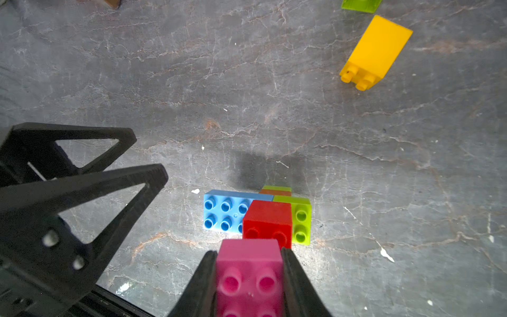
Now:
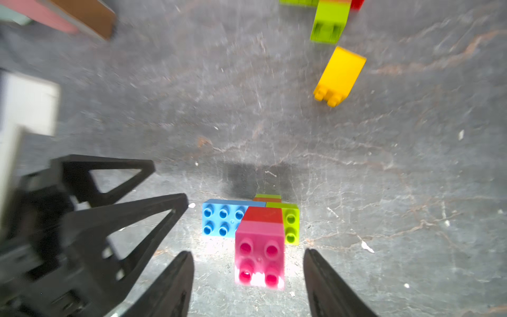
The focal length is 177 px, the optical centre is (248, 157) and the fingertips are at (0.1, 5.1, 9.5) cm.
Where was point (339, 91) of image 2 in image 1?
[372, 70]
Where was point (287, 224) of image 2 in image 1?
[296, 221]
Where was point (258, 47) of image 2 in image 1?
[278, 17]
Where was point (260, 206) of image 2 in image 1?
[266, 200]
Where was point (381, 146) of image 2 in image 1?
[417, 142]
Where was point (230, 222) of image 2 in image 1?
[233, 216]
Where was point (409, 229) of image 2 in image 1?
[441, 241]
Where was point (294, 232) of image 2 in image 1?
[305, 230]
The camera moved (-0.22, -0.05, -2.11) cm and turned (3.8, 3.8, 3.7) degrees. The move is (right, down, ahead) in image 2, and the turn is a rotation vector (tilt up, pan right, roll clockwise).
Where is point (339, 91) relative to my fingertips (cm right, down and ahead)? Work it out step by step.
Same point in image 1: (372, 70)
Lens distortion: small, but non-square pixels can throw off triangulation
Depth ≈ 18.1 cm
Right of the camera ≈ 9.3 cm
Down from the camera ≈ -6.4 cm
From the fingertips = (right, down, depth) - fingertips = (9.3, -6.4, 18.1) - (0.1, 5.1, 9.5) = (9.2, -11.5, 8.6) cm
Between the fingers? no
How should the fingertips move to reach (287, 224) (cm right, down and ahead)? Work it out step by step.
Same point in image 1: (296, 221)
Lens distortion: small
Corrected for the turn = (296, 221) rotated by (-3.8, -3.8, -3.7) degrees = (289, 230)
Parallax in y = 230 - 224 = 6 px, too small to triangulate
Depth ≈ 16.4 cm
Right of the camera ≈ 3.6 cm
Down from the camera ≈ 5.7 cm
From the fingertips = (right, down, depth) - fingertips = (3.6, 5.7, 16.4) - (0.1, 5.1, 9.5) = (3.5, 0.6, 6.9) cm
Between the fingers? no
